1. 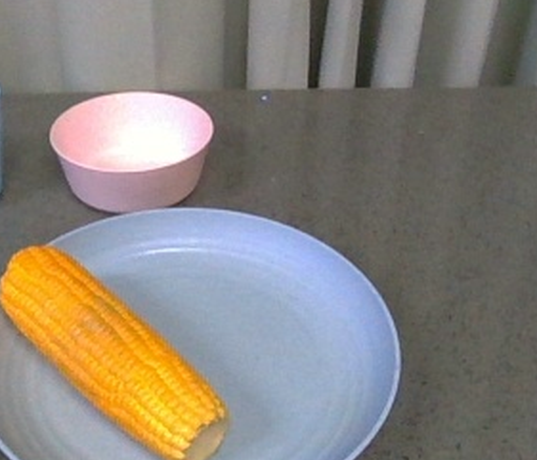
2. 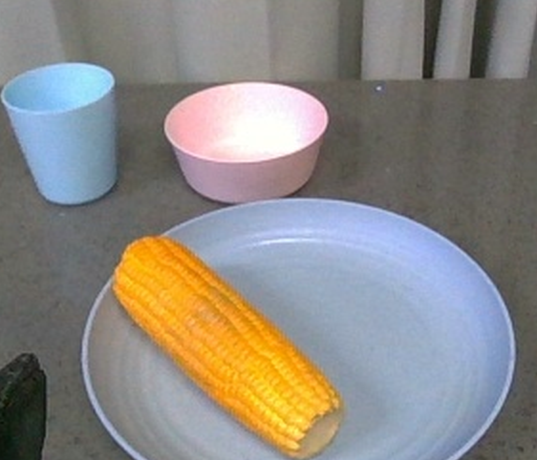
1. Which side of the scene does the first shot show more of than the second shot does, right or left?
Right.
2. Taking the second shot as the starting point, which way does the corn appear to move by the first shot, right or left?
Left.
